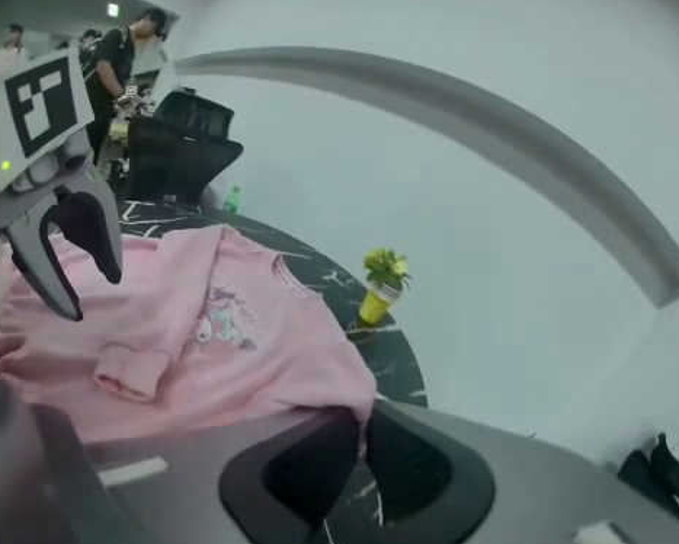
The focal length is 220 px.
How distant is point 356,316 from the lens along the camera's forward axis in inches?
19.65

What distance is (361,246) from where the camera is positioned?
3.153 feet

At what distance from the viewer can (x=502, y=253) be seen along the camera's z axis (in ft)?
2.196

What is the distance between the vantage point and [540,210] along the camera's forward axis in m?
0.583

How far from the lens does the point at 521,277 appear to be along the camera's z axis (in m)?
0.636

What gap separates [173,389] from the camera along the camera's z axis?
188mm

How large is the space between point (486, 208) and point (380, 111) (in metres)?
0.628

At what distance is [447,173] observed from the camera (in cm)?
74.9

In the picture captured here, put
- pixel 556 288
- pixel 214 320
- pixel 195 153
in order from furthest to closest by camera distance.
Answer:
pixel 195 153
pixel 556 288
pixel 214 320

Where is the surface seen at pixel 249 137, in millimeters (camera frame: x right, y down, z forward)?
(-604, -883, 1310)

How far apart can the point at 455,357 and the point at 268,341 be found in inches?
31.01

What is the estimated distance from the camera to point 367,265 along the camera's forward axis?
1.650 ft

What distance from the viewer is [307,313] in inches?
15.69

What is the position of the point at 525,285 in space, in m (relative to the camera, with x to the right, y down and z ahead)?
(0.673, 0.038, 0.629)

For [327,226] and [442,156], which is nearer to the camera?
[442,156]

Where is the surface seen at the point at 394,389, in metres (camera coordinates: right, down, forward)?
(0.094, 0.206, 0.343)

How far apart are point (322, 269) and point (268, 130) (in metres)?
1.108

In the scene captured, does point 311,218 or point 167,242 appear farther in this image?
point 311,218

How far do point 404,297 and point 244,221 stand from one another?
65.8 centimetres

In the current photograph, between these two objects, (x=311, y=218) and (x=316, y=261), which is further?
(x=311, y=218)

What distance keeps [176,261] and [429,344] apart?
88.2cm

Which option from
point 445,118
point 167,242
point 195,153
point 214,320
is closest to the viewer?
point 214,320

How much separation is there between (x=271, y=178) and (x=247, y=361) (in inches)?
46.75
